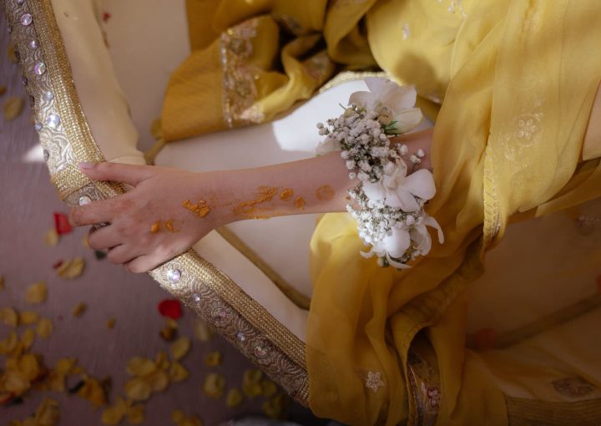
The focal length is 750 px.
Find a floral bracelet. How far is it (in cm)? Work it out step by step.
Position in the image: (385, 171)
Endpoints: (365, 79), (403, 268)
Size in the image = √((403 - 365)² + (268 - 79)²) = 193 px
Actual size ≈ 18.5 cm
Depth = focal length × actual size / size in the image = 750 × 18.5 / 193 = 71.9 cm
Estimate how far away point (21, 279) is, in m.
1.06
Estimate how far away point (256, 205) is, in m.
0.77
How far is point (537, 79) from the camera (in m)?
0.67
